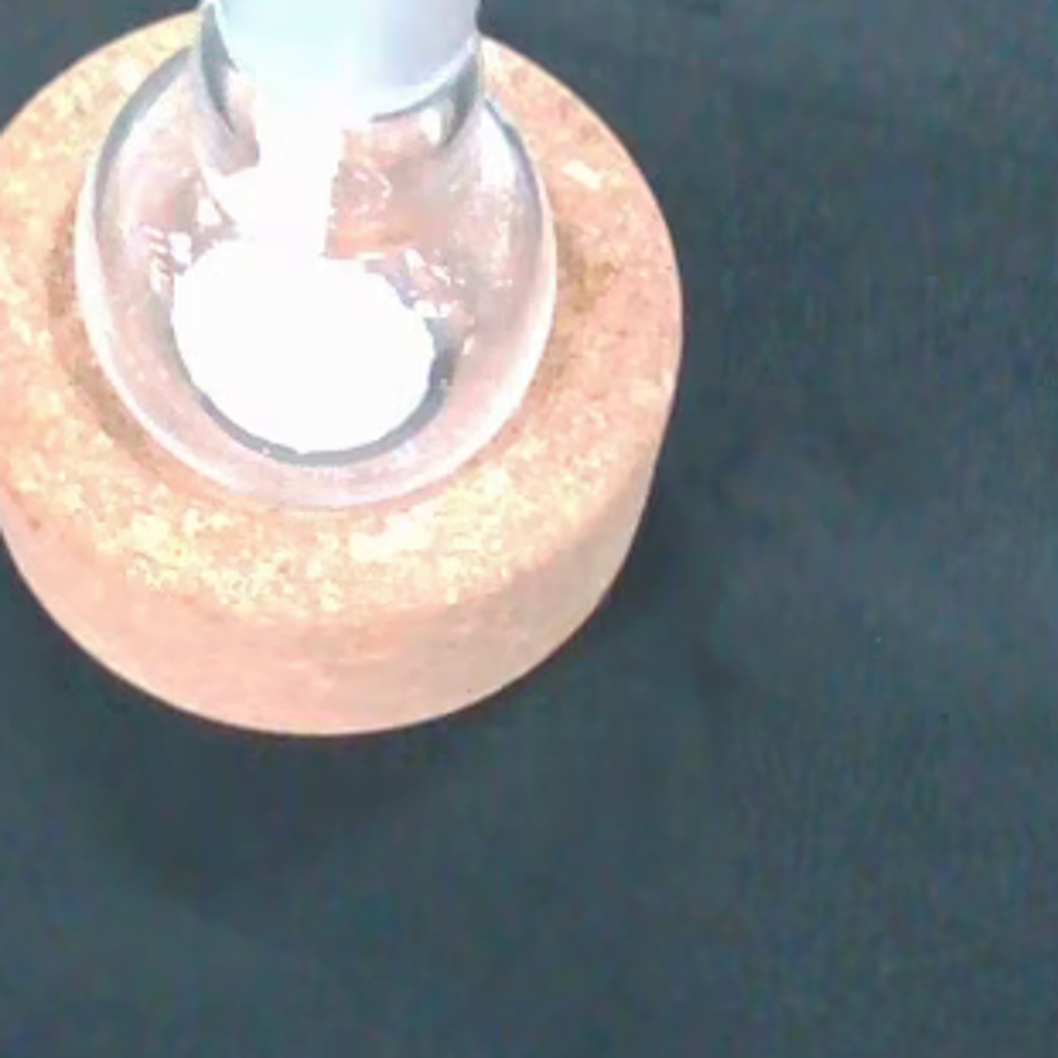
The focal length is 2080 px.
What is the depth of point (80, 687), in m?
0.23
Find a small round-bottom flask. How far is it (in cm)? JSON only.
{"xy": [315, 230], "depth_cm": 19.8}
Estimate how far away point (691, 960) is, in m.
0.23
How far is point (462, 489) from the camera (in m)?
0.21
